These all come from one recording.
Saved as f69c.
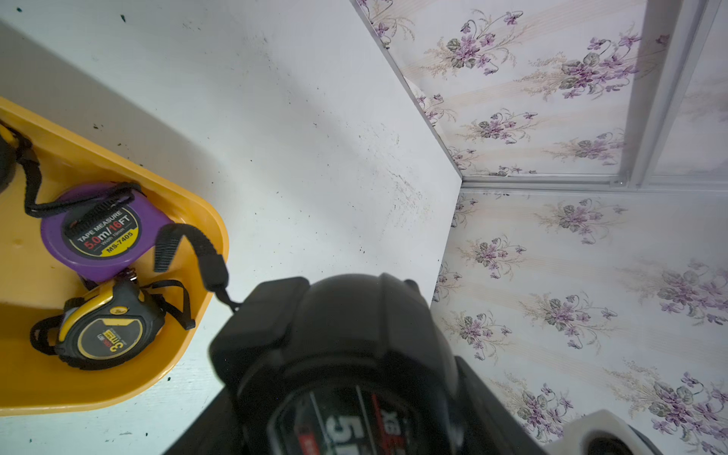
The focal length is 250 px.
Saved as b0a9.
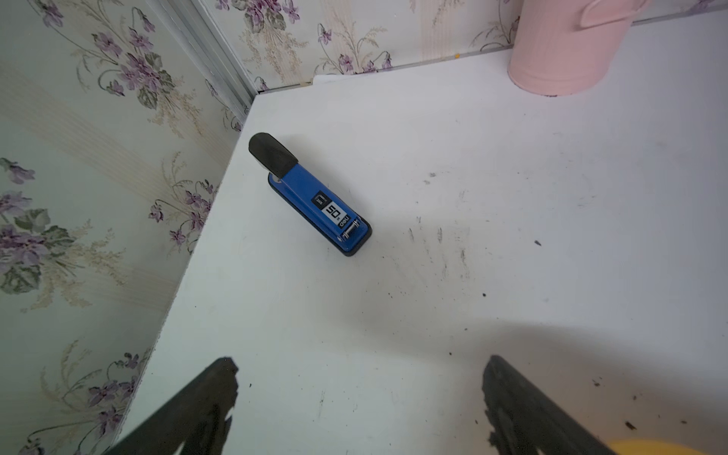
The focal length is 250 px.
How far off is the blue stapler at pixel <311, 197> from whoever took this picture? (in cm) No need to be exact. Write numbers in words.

Twenty-three centimetres.

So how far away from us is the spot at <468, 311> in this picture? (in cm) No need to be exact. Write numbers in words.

Twenty centimetres.

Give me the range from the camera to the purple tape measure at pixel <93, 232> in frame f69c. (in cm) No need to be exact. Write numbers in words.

Twenty centimetres.

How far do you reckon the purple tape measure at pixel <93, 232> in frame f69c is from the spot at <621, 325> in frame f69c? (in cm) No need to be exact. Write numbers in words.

Eighty-eight centimetres.

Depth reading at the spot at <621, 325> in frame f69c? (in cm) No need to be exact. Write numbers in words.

Fifty-six centimetres.

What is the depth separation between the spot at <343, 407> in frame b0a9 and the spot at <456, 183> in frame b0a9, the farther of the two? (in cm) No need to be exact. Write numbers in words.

Six centimetres.

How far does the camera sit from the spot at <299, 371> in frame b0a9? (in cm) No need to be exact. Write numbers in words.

Twenty-one centimetres.

